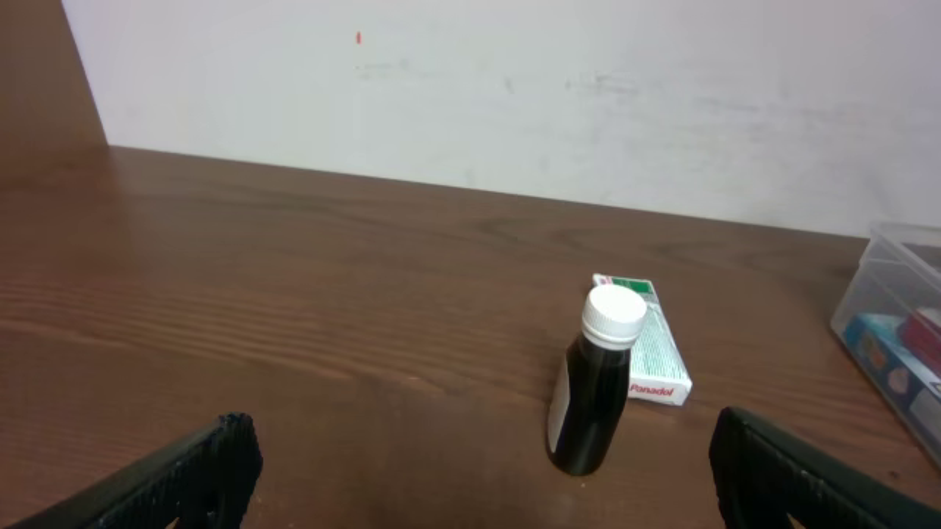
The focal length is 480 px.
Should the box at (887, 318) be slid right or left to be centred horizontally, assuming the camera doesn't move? Left
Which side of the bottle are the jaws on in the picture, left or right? Left
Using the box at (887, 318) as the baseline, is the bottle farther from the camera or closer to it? Closer
